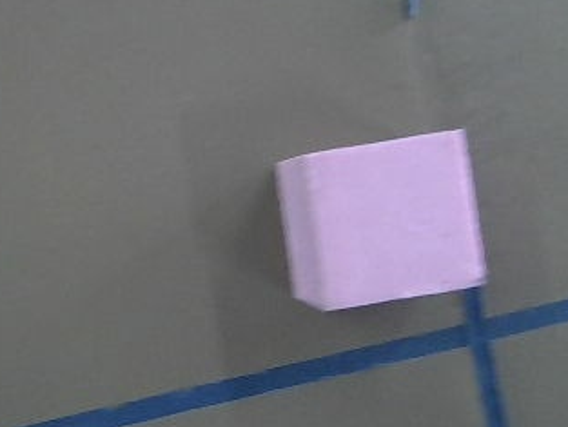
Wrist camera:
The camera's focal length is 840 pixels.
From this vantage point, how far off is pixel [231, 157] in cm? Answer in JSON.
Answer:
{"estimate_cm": 36.2}
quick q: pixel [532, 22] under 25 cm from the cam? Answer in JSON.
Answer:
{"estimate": false}
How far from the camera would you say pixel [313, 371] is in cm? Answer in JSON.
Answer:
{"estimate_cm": 37.0}
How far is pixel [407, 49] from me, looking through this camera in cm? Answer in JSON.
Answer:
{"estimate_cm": 38.1}
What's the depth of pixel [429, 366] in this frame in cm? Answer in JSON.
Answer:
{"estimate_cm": 38.3}
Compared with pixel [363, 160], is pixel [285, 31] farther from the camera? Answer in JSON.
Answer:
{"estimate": true}
